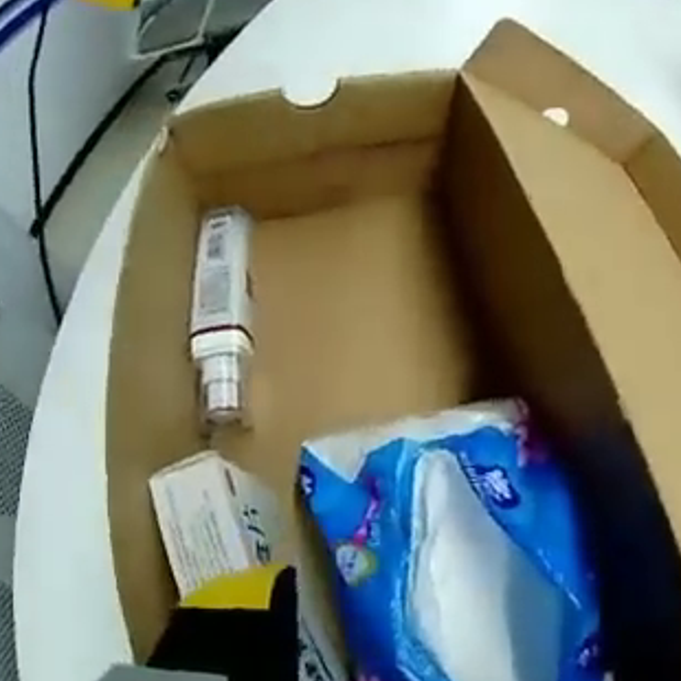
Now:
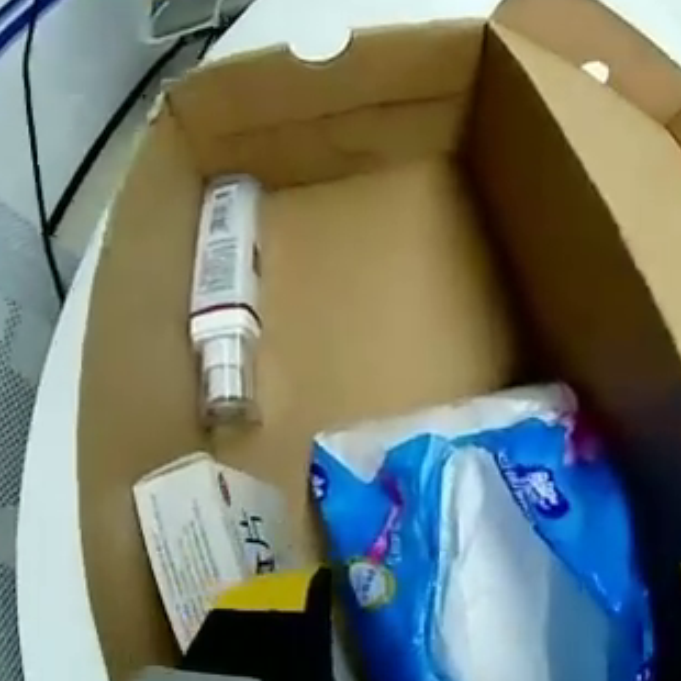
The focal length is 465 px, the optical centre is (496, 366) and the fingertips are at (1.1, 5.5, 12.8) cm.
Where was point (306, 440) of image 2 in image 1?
[295, 445]
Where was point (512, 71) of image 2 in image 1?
[478, 121]
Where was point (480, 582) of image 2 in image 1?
[447, 563]
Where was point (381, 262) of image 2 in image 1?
[360, 287]
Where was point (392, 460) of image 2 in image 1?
[371, 461]
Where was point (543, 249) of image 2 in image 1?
[502, 279]
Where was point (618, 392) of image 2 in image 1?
[563, 402]
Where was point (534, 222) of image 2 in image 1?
[495, 256]
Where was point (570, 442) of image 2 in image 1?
[522, 447]
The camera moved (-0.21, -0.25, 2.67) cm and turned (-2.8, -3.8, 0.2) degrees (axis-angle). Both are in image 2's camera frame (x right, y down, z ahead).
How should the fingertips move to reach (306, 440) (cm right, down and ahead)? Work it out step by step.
Same point in image 1: (295, 445)
Lens distortion: too large to triangulate
Depth ≈ 17.4 cm
Right of the camera ≈ -7.6 cm
Down from the camera ≈ 3.0 cm
From the fingertips = (right, down, depth) - fingertips = (-7.6, 3.0, 17.4) - (1.1, 5.5, 12.8) = (-8.7, -2.5, 4.6) cm
Between the fingers? no
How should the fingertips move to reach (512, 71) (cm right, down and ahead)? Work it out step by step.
Same point in image 1: (478, 121)
Lens distortion: too large to triangulate
Depth ≈ 16.2 cm
Right of the camera ≈ 0.7 cm
Down from the camera ≈ -12.1 cm
From the fingertips = (right, down, depth) - fingertips = (0.7, -12.1, 16.2) - (1.1, 5.5, 12.8) = (-0.4, -17.6, 3.4) cm
Between the fingers? no
